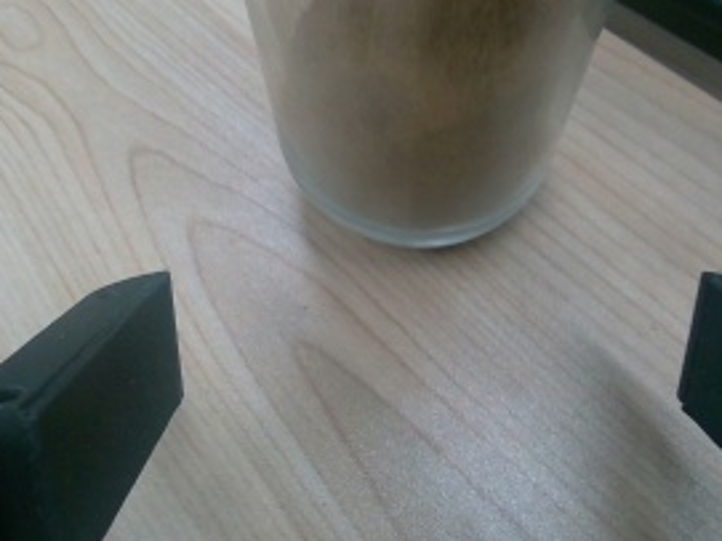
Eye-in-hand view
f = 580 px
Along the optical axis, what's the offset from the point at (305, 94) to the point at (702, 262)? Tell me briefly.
Roughly 0.035 m farther from the camera.
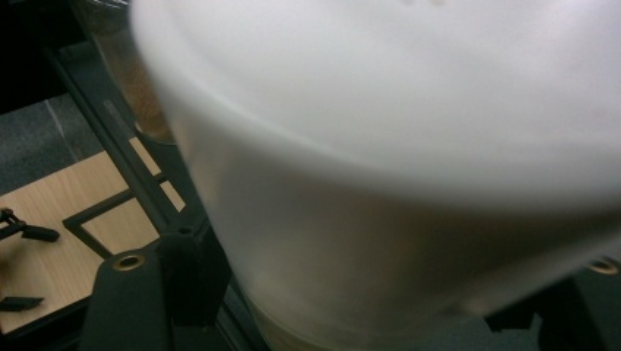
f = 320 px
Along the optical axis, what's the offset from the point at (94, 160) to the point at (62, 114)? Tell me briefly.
Roughly 1.011 m farther from the camera.
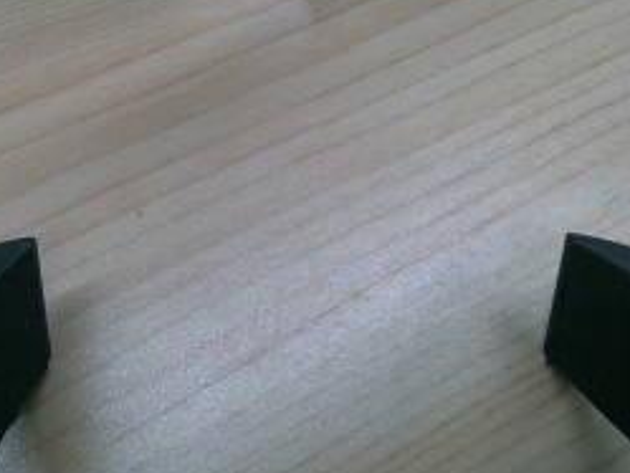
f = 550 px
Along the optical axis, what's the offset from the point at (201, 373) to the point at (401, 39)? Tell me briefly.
Roughly 0.050 m farther from the camera.
